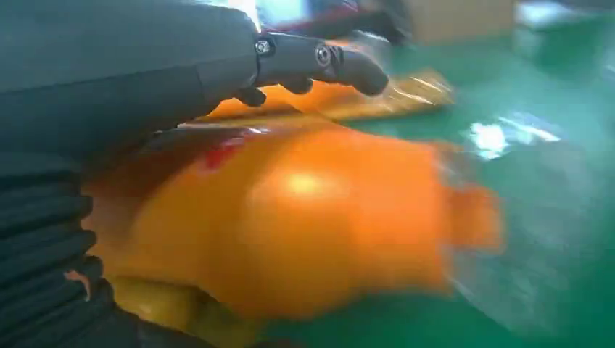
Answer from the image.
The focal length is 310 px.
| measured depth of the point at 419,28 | 65.6 cm. |
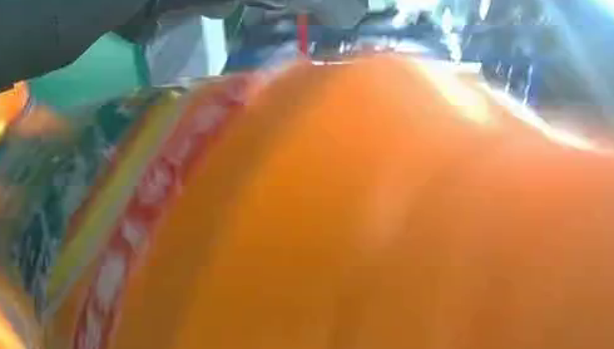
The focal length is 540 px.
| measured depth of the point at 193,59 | 113.6 cm. |
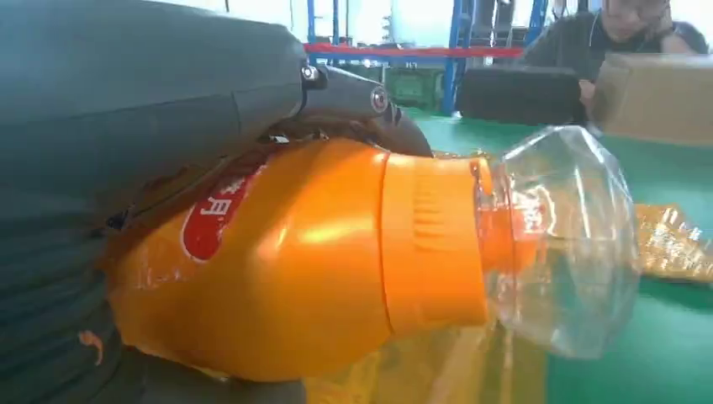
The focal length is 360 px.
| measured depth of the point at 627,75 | 57.7 cm. |
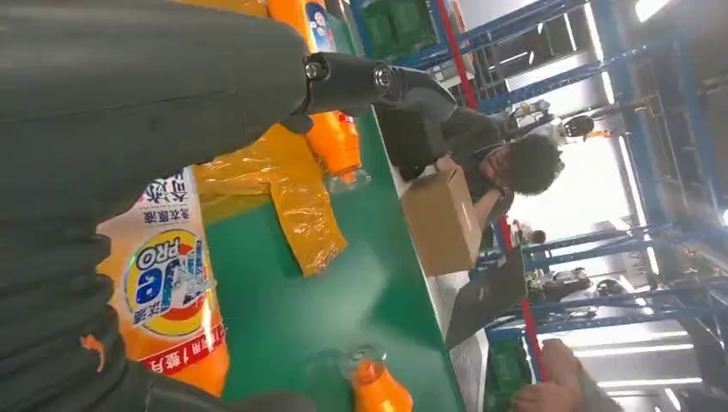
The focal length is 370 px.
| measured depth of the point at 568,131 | 302.3 cm. |
